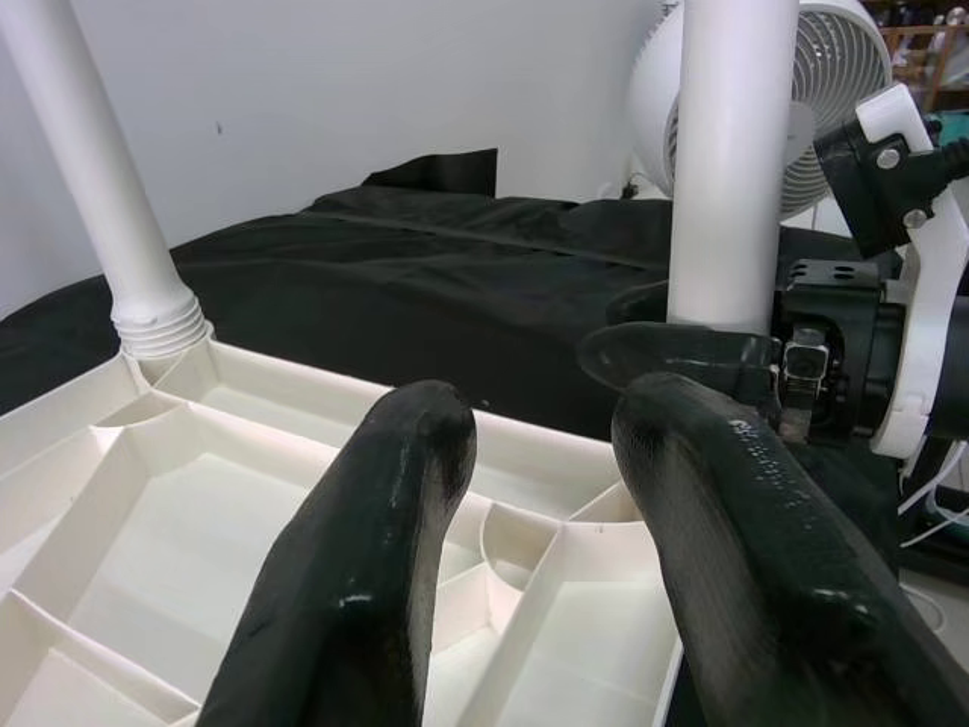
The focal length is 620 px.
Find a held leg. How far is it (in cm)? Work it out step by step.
Position in the image: (733, 152)
Edge pixels: (675, 160), (783, 167)
Apparent span = √((783 − 675)² + (167 − 160)²) = 108 px
Actual span ≈ 3.8 cm
Depth = focal length × actual span ÷ apparent span = 620 × 3.8 ÷ 108 = 21.8 cm
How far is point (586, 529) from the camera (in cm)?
23.9
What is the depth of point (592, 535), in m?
0.240
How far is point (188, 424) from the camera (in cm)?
33.7
